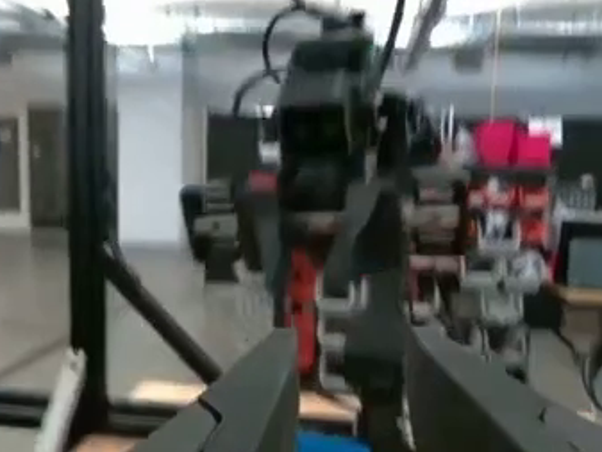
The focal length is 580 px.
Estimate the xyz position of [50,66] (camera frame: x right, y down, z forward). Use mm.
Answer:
(-2022, -1280, 4667)

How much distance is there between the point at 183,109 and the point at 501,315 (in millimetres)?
3389

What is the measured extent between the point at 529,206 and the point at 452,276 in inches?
15.40

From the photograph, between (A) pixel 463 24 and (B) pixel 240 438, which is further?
(A) pixel 463 24

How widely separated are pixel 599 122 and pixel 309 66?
4.661 meters

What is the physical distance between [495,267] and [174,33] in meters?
3.565

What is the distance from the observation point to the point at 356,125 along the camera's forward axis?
378 millimetres

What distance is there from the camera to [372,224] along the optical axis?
0.349 meters

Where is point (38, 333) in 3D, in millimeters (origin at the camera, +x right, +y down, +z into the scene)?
(-1628, 665, 3512)

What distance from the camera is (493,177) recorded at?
7.239 ft

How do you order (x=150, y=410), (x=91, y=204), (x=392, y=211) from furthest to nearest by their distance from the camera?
1. (x=150, y=410)
2. (x=91, y=204)
3. (x=392, y=211)

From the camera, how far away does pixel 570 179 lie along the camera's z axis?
14.603ft

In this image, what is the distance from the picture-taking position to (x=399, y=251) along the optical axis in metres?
0.364

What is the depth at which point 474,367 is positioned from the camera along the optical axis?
84 millimetres

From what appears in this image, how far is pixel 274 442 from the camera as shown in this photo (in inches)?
2.78

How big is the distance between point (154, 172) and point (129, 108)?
56.0 cm

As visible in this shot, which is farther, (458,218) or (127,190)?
(127,190)

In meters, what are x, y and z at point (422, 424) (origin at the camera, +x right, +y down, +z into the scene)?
(0.020, 0.032, 0.092)

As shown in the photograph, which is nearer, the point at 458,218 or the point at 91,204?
the point at 458,218

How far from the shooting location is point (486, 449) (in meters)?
0.069

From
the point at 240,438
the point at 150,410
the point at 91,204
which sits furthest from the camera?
the point at 150,410

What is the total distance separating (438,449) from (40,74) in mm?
5182

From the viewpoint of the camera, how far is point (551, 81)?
4.537m
